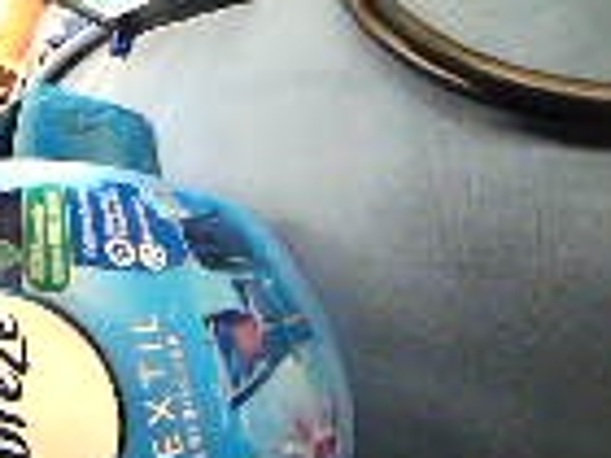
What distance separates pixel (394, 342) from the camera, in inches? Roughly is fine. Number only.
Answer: 3
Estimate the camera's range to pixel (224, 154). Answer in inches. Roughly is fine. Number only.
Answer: 5
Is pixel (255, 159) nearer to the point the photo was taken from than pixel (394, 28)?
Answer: no
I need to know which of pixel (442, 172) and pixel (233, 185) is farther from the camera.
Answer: pixel (233, 185)
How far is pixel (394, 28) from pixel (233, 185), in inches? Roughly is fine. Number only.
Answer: 3
